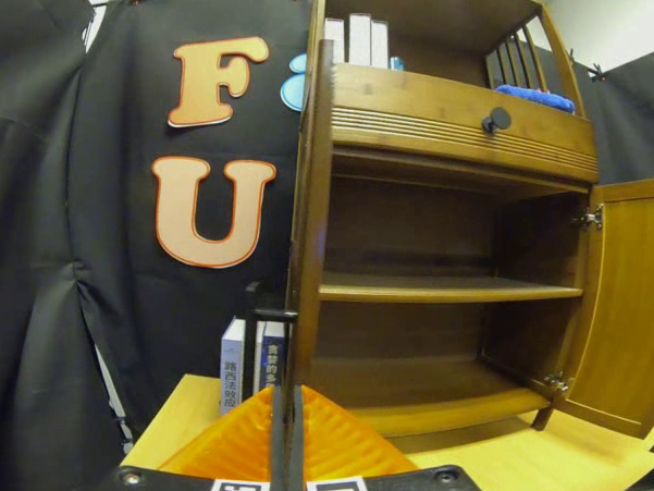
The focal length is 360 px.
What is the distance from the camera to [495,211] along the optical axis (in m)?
0.868

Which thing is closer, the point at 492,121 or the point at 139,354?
the point at 492,121

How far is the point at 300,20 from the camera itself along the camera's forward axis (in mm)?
852

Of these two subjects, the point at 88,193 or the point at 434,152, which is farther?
the point at 88,193

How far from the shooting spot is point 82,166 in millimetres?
752

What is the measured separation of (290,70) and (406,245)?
2.049ft

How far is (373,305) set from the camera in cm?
86.7

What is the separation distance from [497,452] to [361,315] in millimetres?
515

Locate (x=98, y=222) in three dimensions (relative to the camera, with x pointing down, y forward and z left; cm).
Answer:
(-6.1, 80.0, 62.0)

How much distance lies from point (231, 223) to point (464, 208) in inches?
23.85

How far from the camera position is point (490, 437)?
0.588 meters

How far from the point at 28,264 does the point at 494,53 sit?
1479 millimetres

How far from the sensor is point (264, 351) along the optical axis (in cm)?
57.5

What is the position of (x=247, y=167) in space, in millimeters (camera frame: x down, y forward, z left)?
(-226, 846, 201)

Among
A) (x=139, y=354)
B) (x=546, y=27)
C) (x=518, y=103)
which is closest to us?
(x=518, y=103)

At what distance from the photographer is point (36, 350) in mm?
605

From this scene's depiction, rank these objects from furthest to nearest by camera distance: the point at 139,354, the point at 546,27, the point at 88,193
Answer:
the point at 139,354 > the point at 88,193 > the point at 546,27

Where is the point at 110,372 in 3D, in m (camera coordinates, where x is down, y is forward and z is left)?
(0.453, 0.832, 0.630)

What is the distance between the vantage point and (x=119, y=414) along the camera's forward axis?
2.861 ft

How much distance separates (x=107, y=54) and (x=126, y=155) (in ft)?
1.295

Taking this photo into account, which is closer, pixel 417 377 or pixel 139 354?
pixel 417 377

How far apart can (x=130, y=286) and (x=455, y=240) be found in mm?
913

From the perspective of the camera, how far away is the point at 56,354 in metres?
0.660
